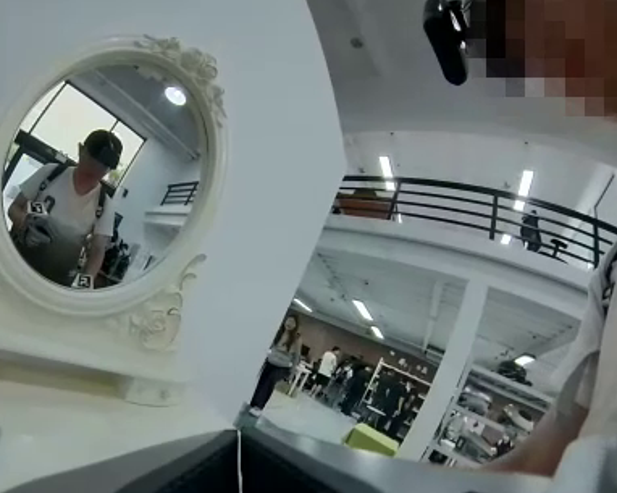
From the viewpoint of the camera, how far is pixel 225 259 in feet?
2.40

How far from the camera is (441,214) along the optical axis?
3233 mm

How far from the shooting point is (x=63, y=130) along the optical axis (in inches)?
13.26

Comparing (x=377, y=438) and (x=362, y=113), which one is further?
(x=362, y=113)

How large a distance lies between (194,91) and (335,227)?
2.83 metres

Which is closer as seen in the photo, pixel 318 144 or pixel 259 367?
pixel 259 367

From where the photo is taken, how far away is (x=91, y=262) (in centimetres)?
39.9

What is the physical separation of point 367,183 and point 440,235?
4.887 ft

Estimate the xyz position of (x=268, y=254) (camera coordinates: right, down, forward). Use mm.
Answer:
(-148, 28, 930)

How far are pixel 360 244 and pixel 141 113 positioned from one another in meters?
2.88

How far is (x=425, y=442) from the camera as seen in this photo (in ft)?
5.94

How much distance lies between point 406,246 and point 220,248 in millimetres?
2601

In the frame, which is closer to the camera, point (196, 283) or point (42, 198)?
point (42, 198)

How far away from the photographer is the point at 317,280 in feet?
14.58

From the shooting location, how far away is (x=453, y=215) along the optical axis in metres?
3.18

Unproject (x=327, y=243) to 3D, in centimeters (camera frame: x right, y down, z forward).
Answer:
(24.8, -4.5, 338.2)

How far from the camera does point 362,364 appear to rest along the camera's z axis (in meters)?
4.70

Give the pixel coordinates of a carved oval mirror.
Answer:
[97, 181]
